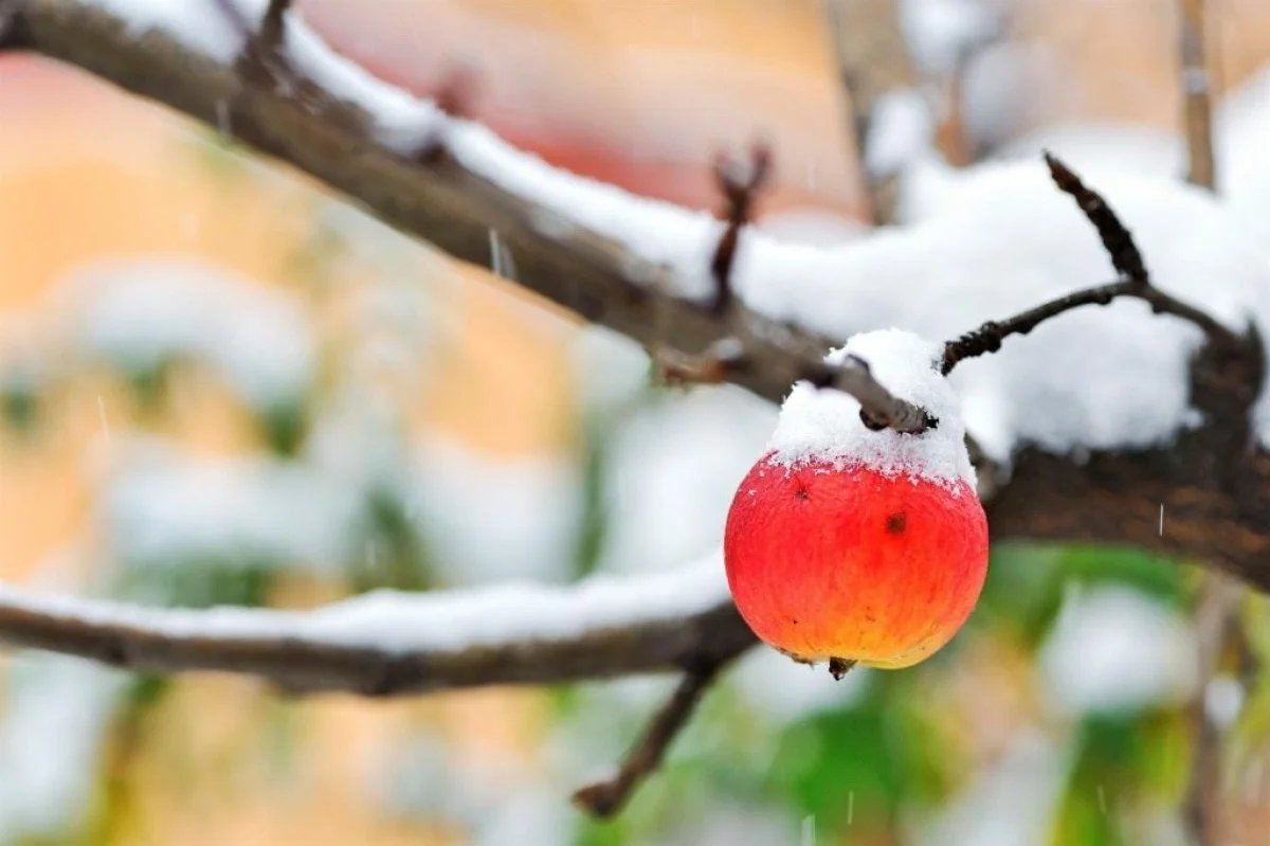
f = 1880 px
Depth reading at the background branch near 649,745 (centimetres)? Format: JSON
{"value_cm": 52.3}

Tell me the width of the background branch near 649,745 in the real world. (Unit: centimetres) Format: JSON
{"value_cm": 0.9}

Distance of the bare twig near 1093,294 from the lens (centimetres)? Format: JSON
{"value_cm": 39.4}

